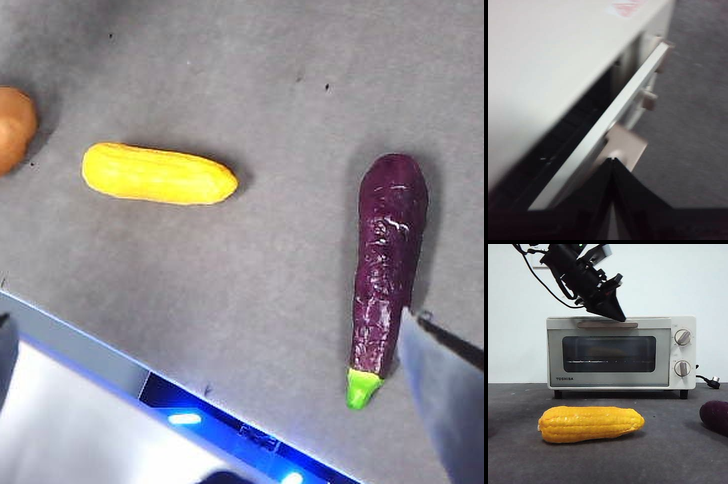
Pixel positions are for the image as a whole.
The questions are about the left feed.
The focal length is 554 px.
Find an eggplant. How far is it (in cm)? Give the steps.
Position in the image: (387, 259)
Endpoints: (382, 386), (395, 154)
Size in pixels = sqrt((395 - 382)^2 + (386 - 154)^2) = 232 px
Real size: about 15.2 cm
Distance from the camera = focal length * real size / size in pixels = 554 * 15.2 / 232 = 36.3 cm
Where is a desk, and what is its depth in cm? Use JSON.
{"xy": [244, 51], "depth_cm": 46.1}
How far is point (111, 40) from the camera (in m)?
0.52
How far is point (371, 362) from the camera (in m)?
0.35
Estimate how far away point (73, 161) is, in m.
0.50
